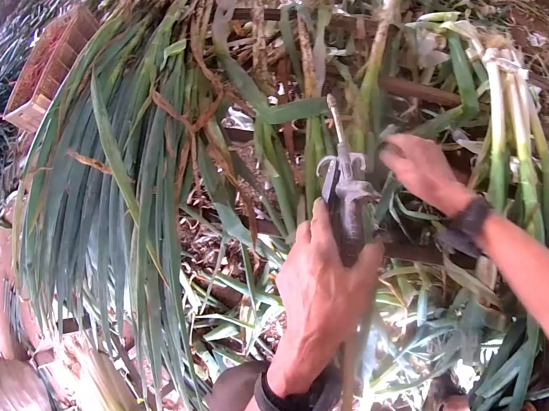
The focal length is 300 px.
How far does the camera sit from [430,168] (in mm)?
344

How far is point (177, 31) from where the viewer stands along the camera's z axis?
559 mm

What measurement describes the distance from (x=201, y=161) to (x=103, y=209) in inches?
8.19

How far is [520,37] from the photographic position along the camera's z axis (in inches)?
34.77

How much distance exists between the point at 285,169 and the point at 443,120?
34.4cm

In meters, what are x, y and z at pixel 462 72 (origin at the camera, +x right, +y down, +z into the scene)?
(0.389, -0.310, 0.516)

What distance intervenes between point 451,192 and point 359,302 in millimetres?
187

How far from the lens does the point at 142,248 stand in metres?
0.412

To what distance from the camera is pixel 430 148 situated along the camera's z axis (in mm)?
356

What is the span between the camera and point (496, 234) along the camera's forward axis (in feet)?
0.883

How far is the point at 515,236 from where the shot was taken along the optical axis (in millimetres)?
249

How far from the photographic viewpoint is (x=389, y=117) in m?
0.804

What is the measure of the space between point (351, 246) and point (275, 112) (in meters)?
0.316

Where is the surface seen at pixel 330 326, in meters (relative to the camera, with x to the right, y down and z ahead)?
(0.046, 0.110, 0.251)

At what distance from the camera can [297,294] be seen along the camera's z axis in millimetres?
277

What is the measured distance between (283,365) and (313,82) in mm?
493

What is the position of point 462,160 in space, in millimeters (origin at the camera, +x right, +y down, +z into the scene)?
(613, -161, 841)
